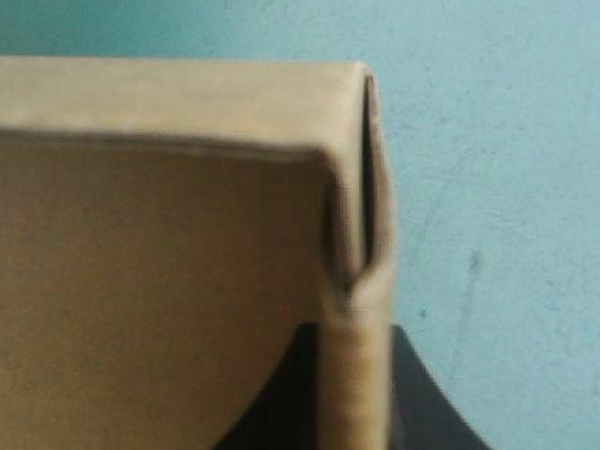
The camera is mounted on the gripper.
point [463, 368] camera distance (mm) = 340
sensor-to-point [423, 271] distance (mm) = 345
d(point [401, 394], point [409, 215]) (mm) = 260
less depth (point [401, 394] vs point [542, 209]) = point [401, 394]
